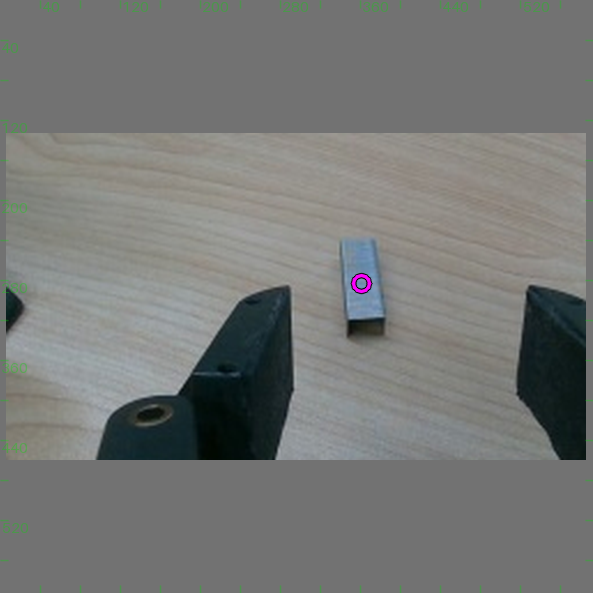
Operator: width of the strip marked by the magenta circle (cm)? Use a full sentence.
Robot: The strip marked by the magenta circle measures 1.4 cm across.
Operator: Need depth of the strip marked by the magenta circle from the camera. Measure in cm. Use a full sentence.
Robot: The strip marked by the magenta circle lies at roughly 16.9 cm from the camera.
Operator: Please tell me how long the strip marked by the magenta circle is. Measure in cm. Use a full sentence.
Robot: Measured along its longest side, the strip marked by the magenta circle is about 3.5 cm.
